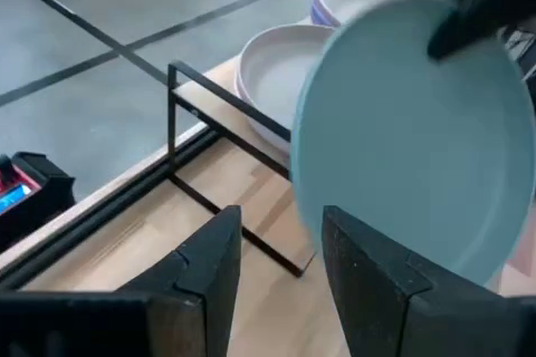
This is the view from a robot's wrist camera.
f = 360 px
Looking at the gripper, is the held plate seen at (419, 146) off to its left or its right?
right
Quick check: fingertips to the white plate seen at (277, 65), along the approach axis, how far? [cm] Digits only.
31.5
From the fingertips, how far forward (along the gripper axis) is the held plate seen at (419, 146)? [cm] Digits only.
13.0
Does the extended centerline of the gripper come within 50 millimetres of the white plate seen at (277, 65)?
yes
